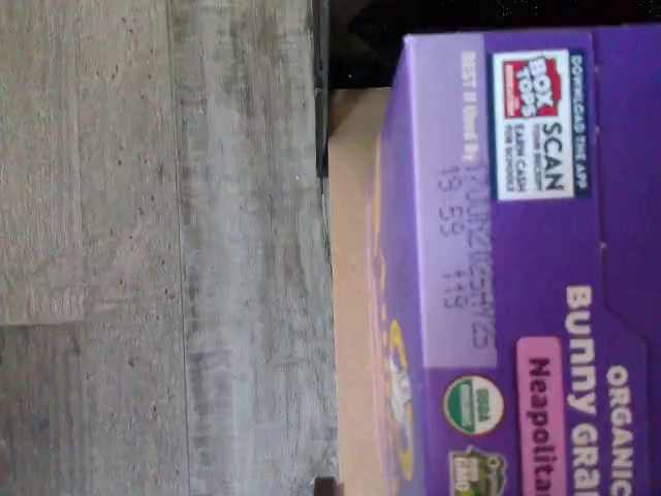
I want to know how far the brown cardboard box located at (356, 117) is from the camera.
Approximately 30.9 cm.
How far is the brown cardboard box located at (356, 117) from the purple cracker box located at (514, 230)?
21.6 cm or so.
